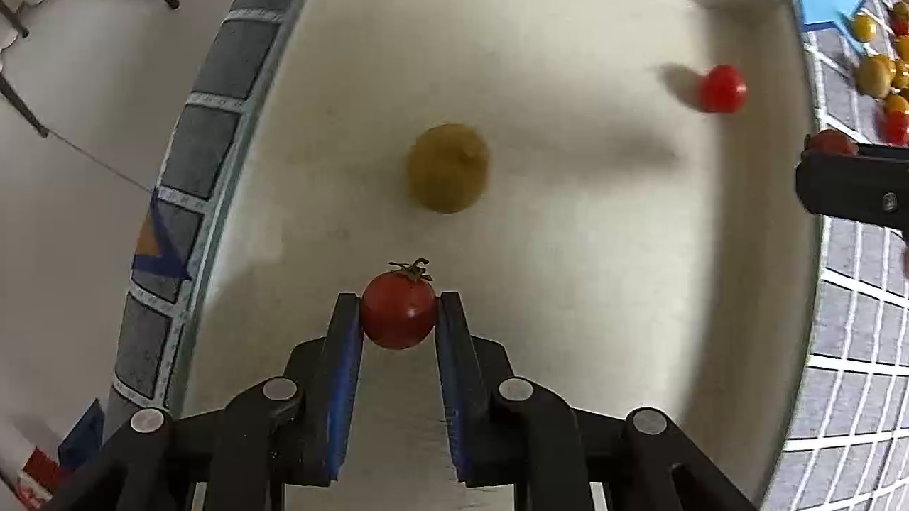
| the dark red stemmed tomato @ x=399, y=309 measured width | 0.8 in. |
| farther of the cream square tray @ x=537, y=5 and the dark red stemmed tomato @ x=399, y=309 | The cream square tray. |
